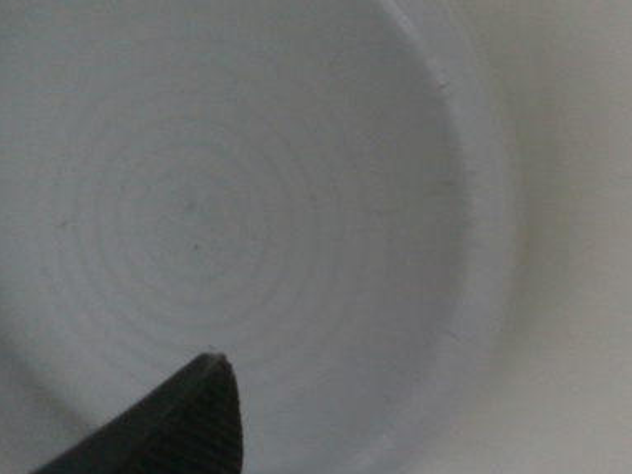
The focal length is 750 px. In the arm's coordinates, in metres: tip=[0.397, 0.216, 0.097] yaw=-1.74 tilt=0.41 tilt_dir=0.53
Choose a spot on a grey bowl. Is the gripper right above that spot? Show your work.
Grey bowl: pixel (191, 204)
Spot straight below the gripper: (537, 318)
Gap right in the image ≈ -0.103 m
Gap up in the image ≈ 0.030 m
Image right, in the arm's axes = (cos(yaw), sin(yaw)) = (cos(-1.74), sin(-1.74)) = (-0.168, -0.986)
Image up, in the arm's axes = (-sin(yaw), cos(yaw)) = (0.986, -0.168)
Move = gap right × image right + gap up × image up = -0.103 × (-0.168, -0.986) + 0.030 × (0.986, -0.168) = (0.047, 0.097) m
Target = tip + move = (0.397, 0.216) + (0.047, 0.097) = (0.444, 0.313) m
Distance to move = √(0.047² + 0.097²) = 0.108 m
Lined up (within 0.02 m)? 0.108 ≥ 0.02, so no
